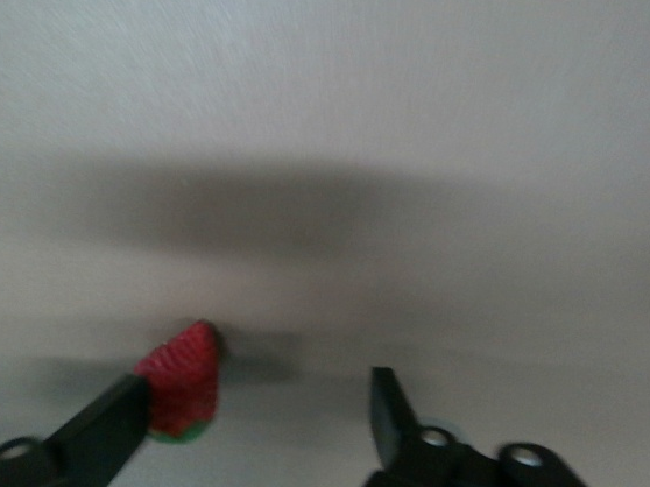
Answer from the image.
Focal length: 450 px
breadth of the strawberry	2 centimetres
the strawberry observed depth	14 centimetres
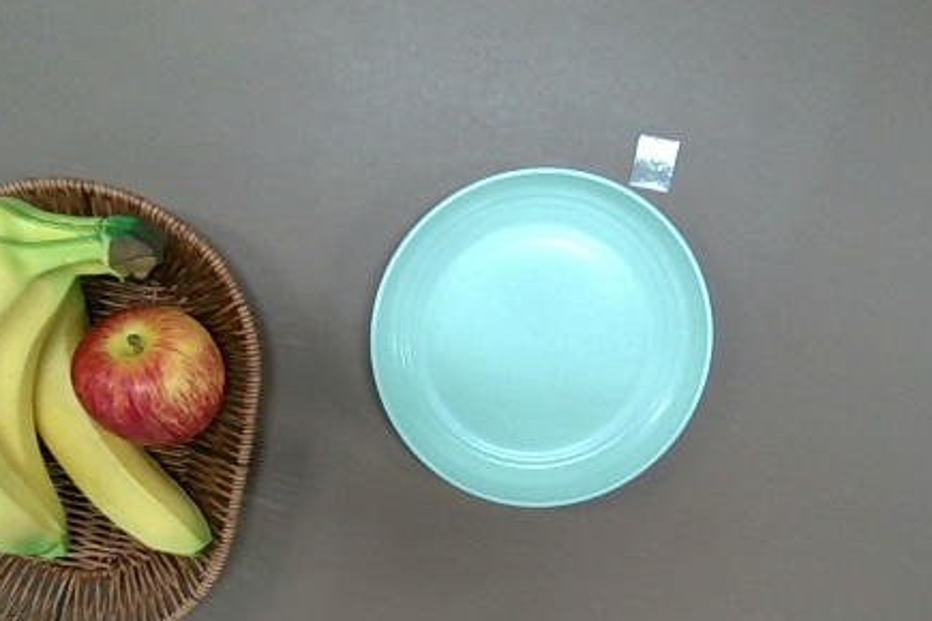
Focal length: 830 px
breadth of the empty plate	20 centimetres
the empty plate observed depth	50 centimetres
